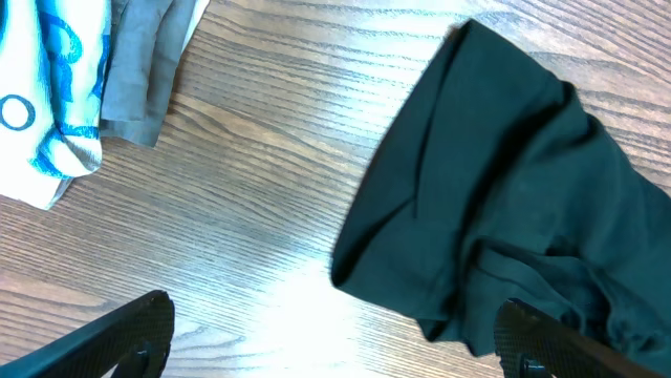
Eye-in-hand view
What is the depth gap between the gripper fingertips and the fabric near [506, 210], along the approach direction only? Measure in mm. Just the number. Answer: 141
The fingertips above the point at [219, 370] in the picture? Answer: yes
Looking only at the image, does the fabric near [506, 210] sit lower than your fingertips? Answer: no
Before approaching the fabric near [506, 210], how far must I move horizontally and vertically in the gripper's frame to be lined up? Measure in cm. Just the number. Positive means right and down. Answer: 12, 5
